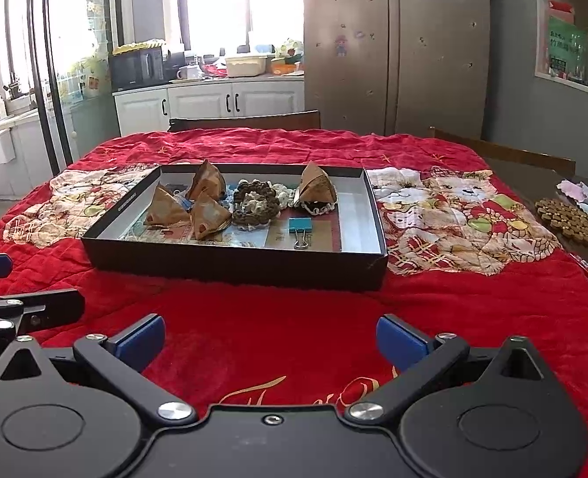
[INFO] the spot at pixel <389, 36> or the spot at pixel <83, 104> in front: spot at pixel <389, 36>
[INFO] spatial distance the spot at pixel <139, 273> to the spot at pixel <30, 342> (meters): 0.27
[INFO] camera-to-spot at pixel <139, 273> distance (meters): 0.32
[INFO] nearer the camera, the spot at pixel <30, 342> or the spot at pixel <335, 267>: spot at pixel <30, 342>
[INFO] estimated 3D distance, the spot at pixel <335, 267> to the spot at pixel <83, 104> (meters): 2.28
